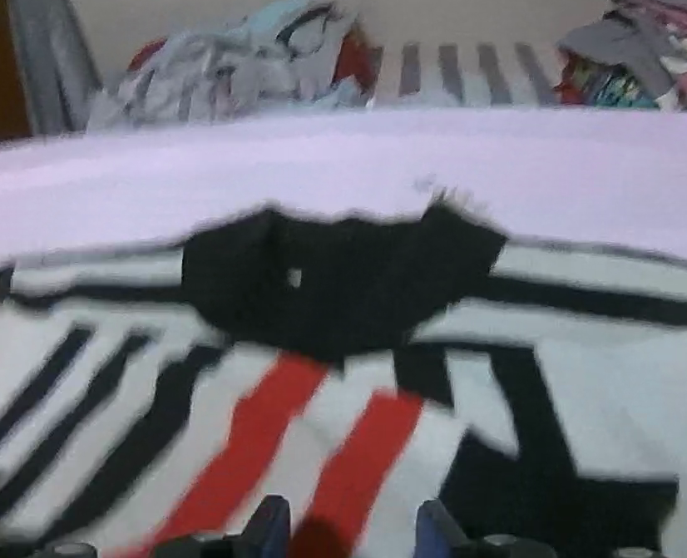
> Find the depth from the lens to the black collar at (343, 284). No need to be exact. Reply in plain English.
From the lens, the black collar at (343, 284) is about 267 millimeters away.
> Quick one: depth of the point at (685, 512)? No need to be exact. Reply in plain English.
Looking through the camera, the point at (685, 512) is about 149 millimeters away.
